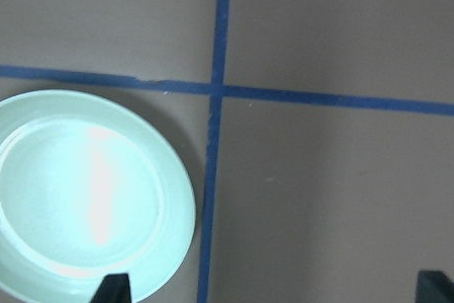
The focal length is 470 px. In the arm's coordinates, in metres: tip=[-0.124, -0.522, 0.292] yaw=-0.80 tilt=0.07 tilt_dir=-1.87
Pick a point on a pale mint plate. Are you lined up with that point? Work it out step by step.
Pale mint plate: at (67, 192)
Spot straight below the gripper: (249, 137)
Error right in the image ~ -0.153 m
Error up in the image ~ -0.043 m
Image right, in the arm's axes = (cos(yaw), sin(yaw)) = (cos(-0.80), sin(-0.80)) = (0.697, -0.717)
Image up, in the arm's axes = (-sin(yaw), cos(yaw)) = (0.717, 0.697)
Move = error right * image right + error up * image up = -0.153 * (0.697, -0.717) + (-0.043) * (0.717, 0.697) = (-0.137, 0.080) m
Target = tip + move = (-0.124, -0.522) + (-0.137, 0.080) = (-0.261, -0.442) m
Length of the move = sqrt((-0.137)**2 + 0.080**2) = 0.159 m
Lined up (within 0.02 m)? 0.159 >= 0.02, so no
